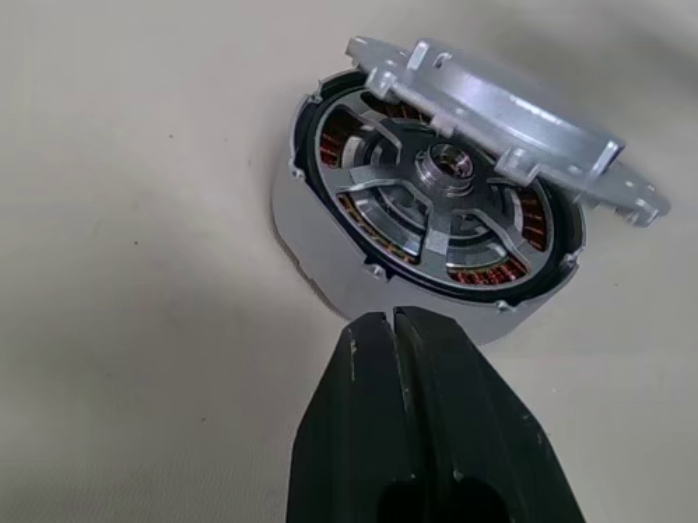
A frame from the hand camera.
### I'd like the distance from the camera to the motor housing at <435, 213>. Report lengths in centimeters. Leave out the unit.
14.9

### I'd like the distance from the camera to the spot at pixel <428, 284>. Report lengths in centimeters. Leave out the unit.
13.8

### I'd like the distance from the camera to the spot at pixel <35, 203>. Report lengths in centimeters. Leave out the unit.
13.8

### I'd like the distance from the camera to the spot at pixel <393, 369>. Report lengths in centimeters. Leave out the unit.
7.6

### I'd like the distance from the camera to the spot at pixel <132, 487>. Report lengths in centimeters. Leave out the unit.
11.4

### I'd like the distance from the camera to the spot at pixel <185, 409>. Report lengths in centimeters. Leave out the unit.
12.6

